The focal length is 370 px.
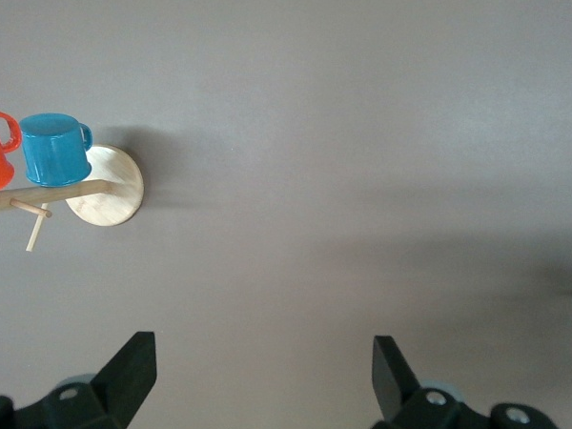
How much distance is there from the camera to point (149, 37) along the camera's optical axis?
0.556 m

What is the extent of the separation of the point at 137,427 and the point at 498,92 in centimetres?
82.3

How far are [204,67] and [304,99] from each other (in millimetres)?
159

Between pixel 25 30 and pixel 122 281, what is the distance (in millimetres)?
417

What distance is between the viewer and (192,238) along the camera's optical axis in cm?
60.2

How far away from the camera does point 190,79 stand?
0.563 m

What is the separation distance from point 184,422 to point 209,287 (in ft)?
0.856

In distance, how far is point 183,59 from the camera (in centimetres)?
55.9

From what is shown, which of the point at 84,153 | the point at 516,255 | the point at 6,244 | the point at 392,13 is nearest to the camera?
the point at 84,153

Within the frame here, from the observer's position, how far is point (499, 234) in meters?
0.577

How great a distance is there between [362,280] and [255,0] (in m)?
0.458

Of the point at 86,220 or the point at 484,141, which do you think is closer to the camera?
the point at 484,141

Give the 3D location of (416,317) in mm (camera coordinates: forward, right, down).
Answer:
(605, 214, 171)

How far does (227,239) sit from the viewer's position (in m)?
0.599

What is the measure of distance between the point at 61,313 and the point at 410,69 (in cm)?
69.6

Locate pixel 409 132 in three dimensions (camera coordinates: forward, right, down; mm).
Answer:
(560, 187, -125)

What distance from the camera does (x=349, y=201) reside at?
0.580 m

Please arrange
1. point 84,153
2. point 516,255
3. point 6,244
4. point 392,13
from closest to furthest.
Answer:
point 84,153, point 392,13, point 516,255, point 6,244

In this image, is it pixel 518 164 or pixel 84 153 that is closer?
pixel 84 153

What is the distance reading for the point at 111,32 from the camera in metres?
0.558

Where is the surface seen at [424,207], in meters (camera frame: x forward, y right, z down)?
(0.576, 0.217, -0.011)

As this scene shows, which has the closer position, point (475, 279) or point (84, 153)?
point (84, 153)

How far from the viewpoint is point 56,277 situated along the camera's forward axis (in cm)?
62.4
